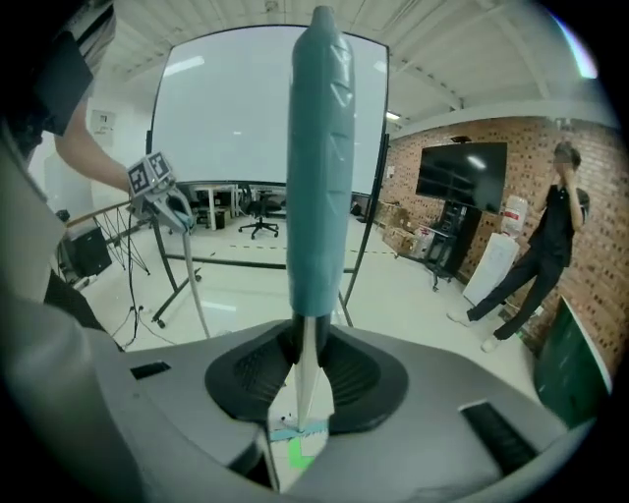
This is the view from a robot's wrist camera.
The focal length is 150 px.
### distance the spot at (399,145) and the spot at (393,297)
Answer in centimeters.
The distance is about 359.3 centimeters.

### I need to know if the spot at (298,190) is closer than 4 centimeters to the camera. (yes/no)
No.

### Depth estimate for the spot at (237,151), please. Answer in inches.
Approximately 21.0 inches.

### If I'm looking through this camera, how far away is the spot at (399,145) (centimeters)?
Approximately 281.0 centimeters.

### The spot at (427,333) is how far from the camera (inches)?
Around 33.2 inches.

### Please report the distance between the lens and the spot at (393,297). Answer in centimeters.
The camera is 121.4 centimeters from the spot at (393,297).

